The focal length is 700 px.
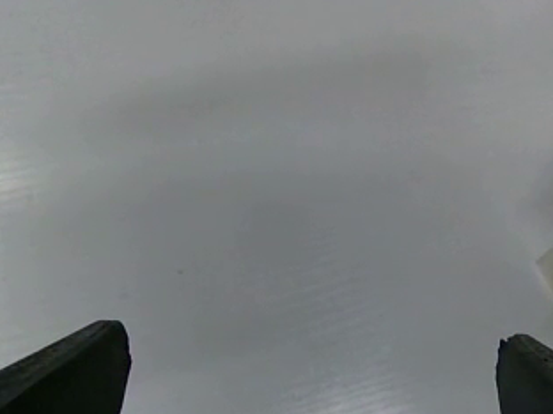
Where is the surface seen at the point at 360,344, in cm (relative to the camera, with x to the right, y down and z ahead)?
(4.0, 6.5, 32.1)

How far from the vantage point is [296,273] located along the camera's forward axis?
1.021ft

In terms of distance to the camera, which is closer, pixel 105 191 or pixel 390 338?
pixel 105 191

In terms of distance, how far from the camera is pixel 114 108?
0.288 m

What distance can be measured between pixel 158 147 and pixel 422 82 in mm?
126

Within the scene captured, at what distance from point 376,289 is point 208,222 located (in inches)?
3.36

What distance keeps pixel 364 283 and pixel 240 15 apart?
0.427 feet

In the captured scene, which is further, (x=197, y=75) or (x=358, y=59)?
(x=358, y=59)

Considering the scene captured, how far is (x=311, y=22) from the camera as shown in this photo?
0.310m

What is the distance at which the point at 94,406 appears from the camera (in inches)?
5.27

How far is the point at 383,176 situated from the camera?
322 mm

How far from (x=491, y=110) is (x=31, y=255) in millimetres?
220

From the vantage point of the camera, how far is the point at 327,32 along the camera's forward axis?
313 mm

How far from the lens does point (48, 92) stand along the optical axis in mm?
281

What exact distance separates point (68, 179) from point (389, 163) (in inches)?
5.51

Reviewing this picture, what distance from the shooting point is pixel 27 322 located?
28.0 cm

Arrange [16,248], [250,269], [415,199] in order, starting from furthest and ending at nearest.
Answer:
[415,199] → [250,269] → [16,248]

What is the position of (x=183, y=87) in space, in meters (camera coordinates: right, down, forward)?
(-0.038, -0.049, 0.295)

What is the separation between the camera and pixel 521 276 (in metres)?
0.347

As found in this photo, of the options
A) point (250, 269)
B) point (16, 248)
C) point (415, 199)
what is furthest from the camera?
point (415, 199)

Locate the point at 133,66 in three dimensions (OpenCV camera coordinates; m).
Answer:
(-0.056, -0.056, 0.290)

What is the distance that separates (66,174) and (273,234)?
0.290 feet
